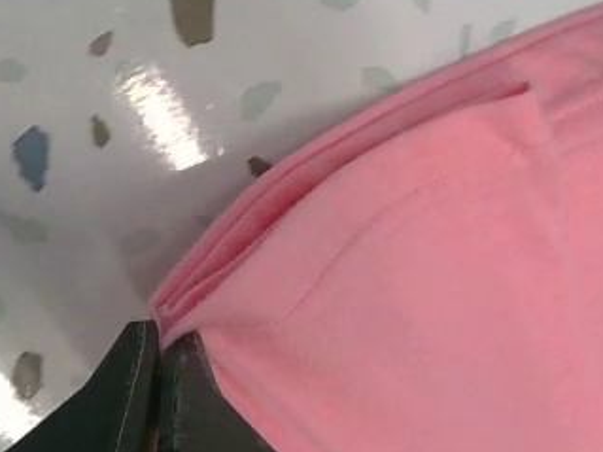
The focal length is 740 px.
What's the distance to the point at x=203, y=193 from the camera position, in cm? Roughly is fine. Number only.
20
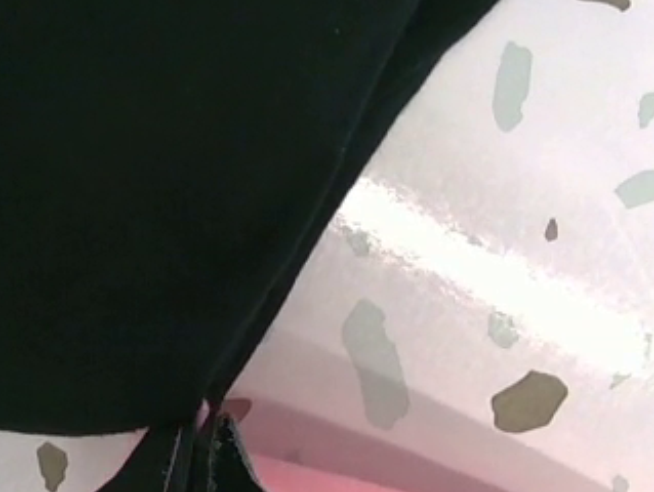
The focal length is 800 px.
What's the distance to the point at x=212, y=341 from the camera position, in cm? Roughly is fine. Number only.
16
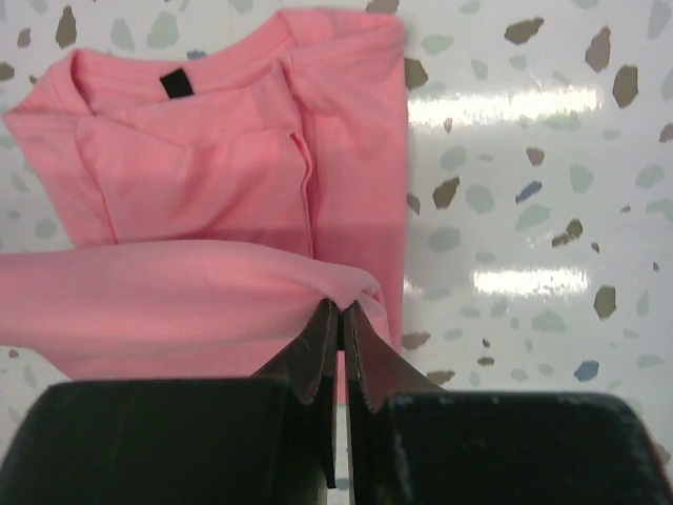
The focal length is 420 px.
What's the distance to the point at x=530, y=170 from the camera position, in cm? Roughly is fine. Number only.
23
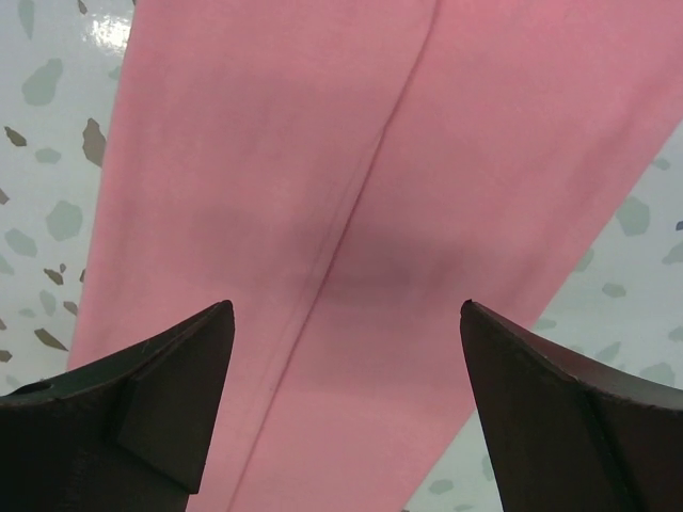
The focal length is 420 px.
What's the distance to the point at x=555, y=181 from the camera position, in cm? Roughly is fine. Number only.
18
